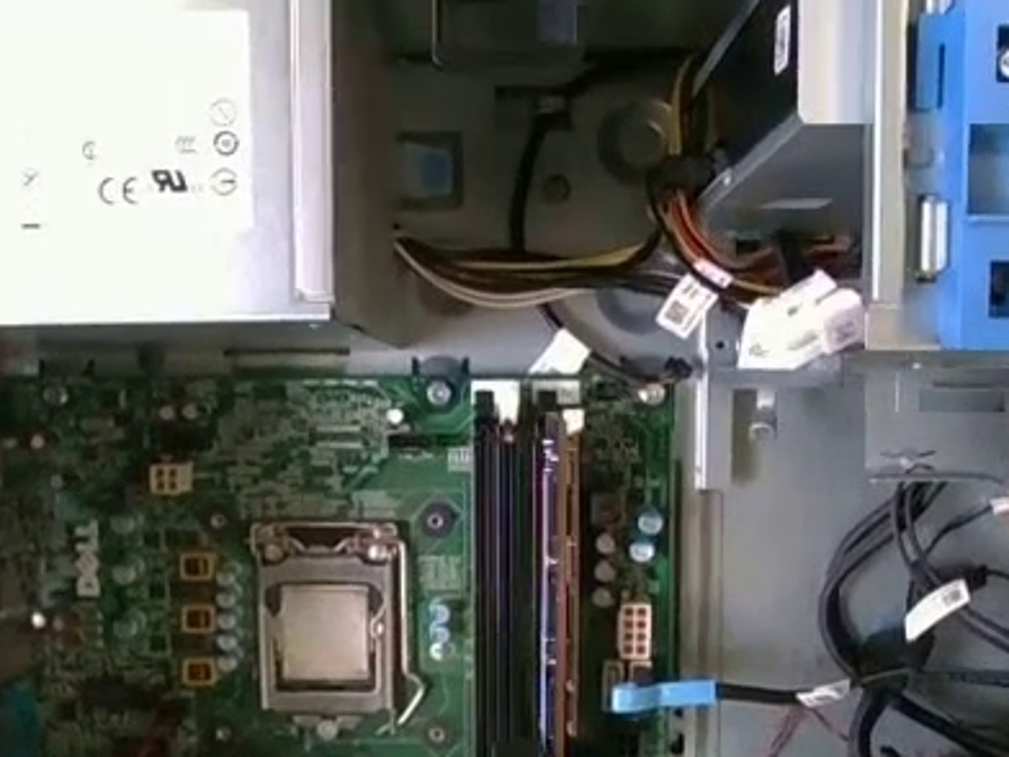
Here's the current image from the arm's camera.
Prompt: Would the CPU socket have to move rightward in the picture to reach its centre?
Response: yes

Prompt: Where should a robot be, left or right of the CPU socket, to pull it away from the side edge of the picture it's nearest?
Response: right

